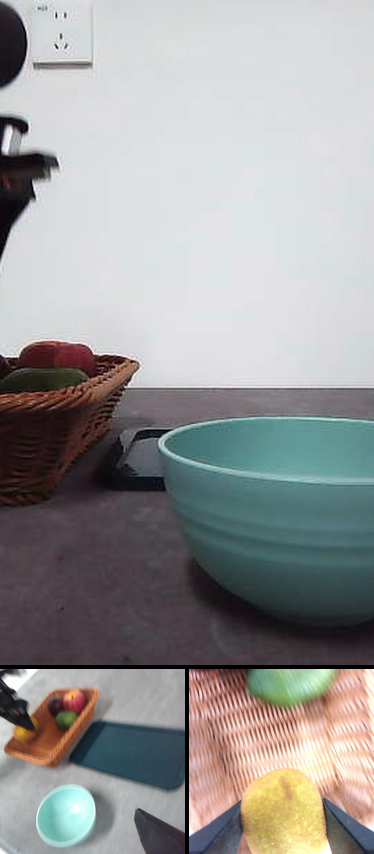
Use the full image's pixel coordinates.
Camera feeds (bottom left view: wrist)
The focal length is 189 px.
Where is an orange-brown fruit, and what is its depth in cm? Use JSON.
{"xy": [26, 733], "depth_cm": 56.0}
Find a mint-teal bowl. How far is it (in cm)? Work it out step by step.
Pixel: (66, 815)
Edges: (66, 784), (66, 847)
Size in the image = 847 - 784 = 63 px
Physical size: about 12.5 cm
Distance from the camera = focal length * physical size / size in the image = 189 * 12.5 / 63 = 37.5 cm
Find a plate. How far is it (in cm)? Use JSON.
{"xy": [133, 753], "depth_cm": 44.3}
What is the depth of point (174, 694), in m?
0.511
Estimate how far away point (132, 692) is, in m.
0.578
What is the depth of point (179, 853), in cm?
8.1
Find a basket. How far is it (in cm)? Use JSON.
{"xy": [52, 732], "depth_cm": 59.4}
